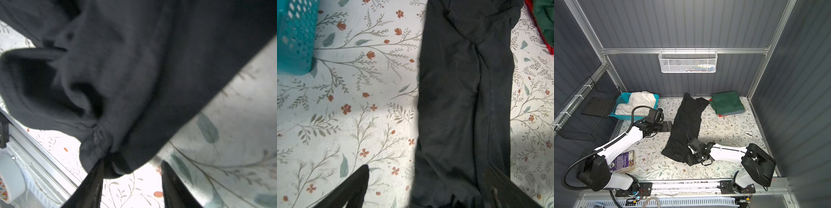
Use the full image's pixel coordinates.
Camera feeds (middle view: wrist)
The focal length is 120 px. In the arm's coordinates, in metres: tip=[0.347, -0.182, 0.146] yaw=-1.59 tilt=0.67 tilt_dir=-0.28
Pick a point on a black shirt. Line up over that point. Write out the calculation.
Black shirt: at (463, 107)
Going straight down, the gripper lands at: (411, 146)
Gap right in the picture ≈ 0.100 m
Gap up in the picture ≈ 0.067 m
Picture right, in the arm's axes = (cos(yaw), sin(yaw)) = (cos(-1.59), sin(-1.59)) = (-0.019, -1.000)
Picture up, in the arm's axes = (-sin(yaw), cos(yaw)) = (1.000, -0.019)
Move = gap right * picture right + gap up * picture up = 0.100 * (-0.019, -1.000) + 0.067 * (1.000, -0.019) = (0.065, -0.101) m
Goal = tip + move = (0.347, -0.182) + (0.065, -0.101) = (0.412, -0.283) m
Length of the move = sqrt(0.065^2 + (-0.101)^2) = 0.120 m
Lined up before moving (within 0.02 m)? 0.120 >= 0.02, so no
